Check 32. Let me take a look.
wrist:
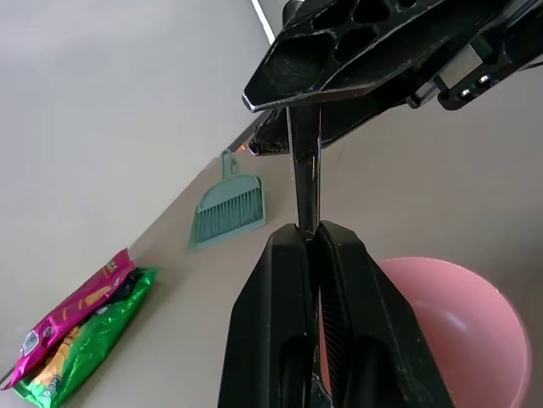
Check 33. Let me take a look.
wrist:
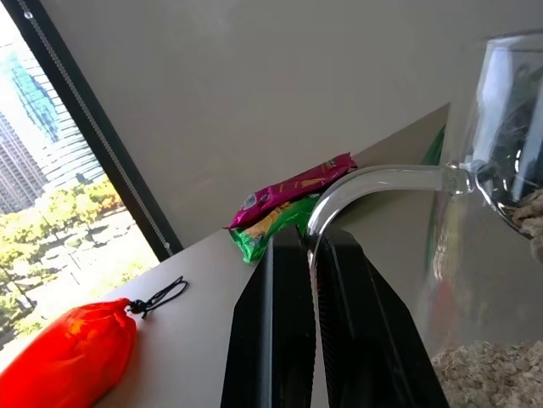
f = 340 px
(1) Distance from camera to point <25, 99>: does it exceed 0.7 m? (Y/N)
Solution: Y
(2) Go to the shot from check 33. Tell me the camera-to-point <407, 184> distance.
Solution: Roughly 0.094 m from the viewpoint.
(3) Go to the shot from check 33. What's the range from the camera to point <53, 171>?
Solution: I'd estimate 1.000 m.
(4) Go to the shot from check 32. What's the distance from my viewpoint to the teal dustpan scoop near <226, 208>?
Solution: 0.559 m, roughly.
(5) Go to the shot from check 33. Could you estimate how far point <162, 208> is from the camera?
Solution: Around 0.957 m.
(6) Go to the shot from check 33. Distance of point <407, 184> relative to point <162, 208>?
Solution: 0.933 m or so.
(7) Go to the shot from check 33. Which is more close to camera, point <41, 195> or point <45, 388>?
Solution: Point <45, 388> is the nearer one.
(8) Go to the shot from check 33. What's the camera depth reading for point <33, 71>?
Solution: I'd say 0.927 m.
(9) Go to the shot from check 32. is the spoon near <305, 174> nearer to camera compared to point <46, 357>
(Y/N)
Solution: Y
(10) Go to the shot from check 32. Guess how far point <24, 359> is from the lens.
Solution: It's roughly 0.440 m from the lens.
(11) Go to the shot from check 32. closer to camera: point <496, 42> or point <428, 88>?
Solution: I'd say point <496, 42>.
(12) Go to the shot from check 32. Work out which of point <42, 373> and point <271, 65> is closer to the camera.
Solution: The closer one is point <271, 65>.
